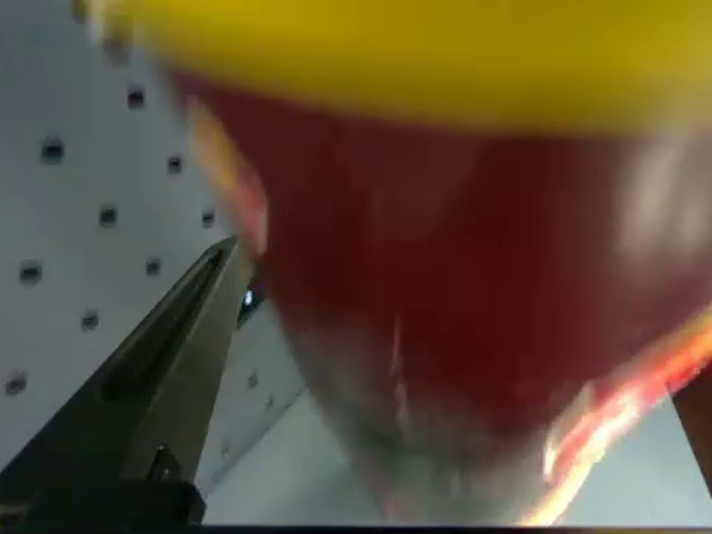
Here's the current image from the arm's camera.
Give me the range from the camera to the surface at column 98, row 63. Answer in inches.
5.6
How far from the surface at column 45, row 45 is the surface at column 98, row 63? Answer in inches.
0.5
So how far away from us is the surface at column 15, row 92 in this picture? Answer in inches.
5.2
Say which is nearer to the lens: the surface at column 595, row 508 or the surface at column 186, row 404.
surface at column 186, row 404
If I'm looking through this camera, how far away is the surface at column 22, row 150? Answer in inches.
5.5
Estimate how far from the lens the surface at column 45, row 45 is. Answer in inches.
5.2
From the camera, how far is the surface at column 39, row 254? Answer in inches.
6.1
